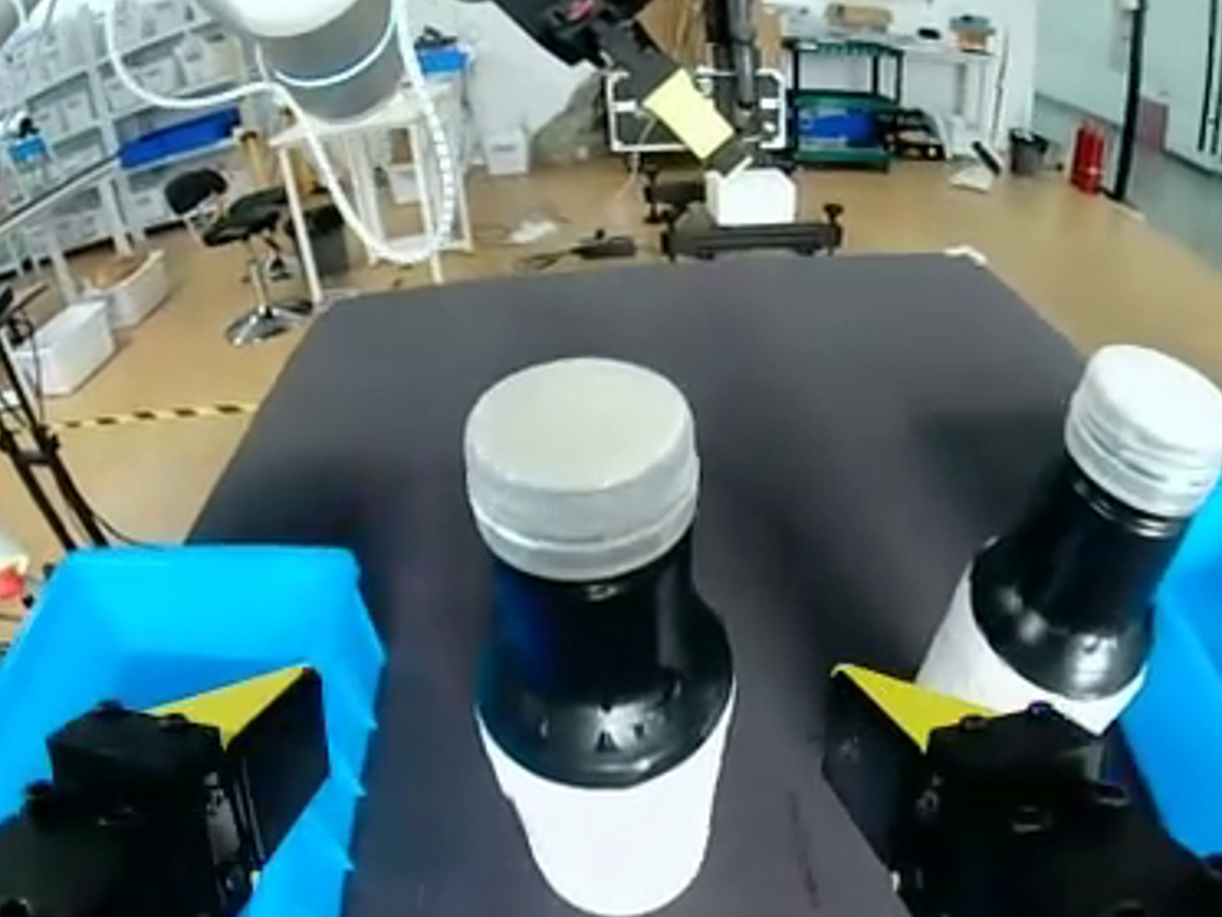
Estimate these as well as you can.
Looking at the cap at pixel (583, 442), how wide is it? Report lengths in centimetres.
It measures about 3.6 cm.
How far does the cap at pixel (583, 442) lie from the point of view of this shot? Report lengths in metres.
Its depth is about 0.107 m.
